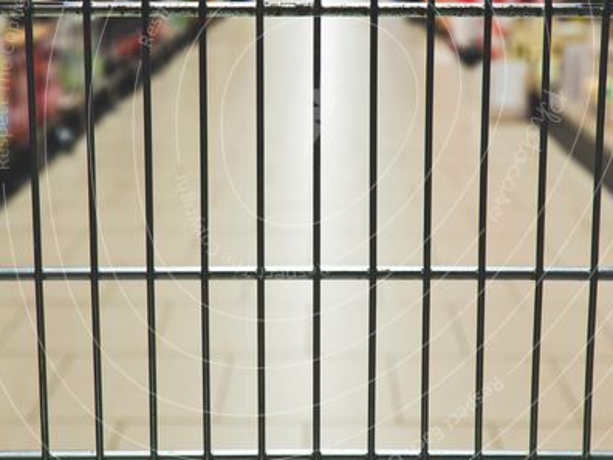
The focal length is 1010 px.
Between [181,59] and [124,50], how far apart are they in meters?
2.44

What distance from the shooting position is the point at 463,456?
1301 mm

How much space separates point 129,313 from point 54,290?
32 cm

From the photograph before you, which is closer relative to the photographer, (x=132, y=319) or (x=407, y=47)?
(x=132, y=319)

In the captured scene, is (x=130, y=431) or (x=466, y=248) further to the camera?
(x=466, y=248)

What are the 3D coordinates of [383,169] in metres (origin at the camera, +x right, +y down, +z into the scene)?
(0.35, -0.27, 4.54)

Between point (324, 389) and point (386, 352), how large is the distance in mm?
264

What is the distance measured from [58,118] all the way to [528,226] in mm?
2627

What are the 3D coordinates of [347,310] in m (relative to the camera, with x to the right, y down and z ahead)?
(0.12, 0.23, 2.98)

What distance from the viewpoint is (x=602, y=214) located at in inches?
164

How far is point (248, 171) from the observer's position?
4.72 m

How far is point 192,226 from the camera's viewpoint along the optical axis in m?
3.86

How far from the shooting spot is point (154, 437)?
1.24 meters

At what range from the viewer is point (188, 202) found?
4.24 m

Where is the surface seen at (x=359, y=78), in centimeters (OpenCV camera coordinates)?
(41, -117, 767)

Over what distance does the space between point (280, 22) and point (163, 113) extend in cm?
652

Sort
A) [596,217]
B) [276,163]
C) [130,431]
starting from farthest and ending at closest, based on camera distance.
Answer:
[276,163], [130,431], [596,217]

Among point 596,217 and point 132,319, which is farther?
point 132,319

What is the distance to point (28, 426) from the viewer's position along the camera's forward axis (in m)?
2.31

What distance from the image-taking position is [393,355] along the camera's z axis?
2643 millimetres

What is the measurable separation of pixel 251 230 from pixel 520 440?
1749 mm

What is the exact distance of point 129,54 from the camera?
726 cm

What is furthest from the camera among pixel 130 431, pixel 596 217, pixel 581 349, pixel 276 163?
pixel 276 163
